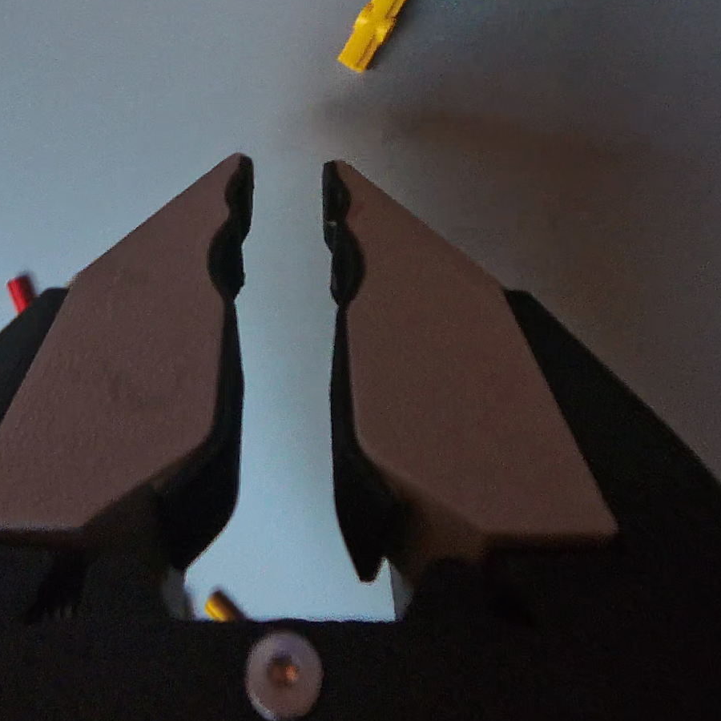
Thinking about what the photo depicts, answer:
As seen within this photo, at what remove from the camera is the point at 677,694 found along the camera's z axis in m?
0.062

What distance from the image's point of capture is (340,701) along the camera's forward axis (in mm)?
55

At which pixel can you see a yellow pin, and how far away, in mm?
(372, 23), 142 mm

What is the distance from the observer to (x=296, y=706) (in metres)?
0.060

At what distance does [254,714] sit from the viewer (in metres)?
0.054

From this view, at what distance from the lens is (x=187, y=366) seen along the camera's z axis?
82 millimetres

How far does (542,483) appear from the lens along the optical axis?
2.97 inches

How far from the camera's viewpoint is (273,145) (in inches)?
6.33

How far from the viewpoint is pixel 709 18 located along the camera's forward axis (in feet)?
0.476
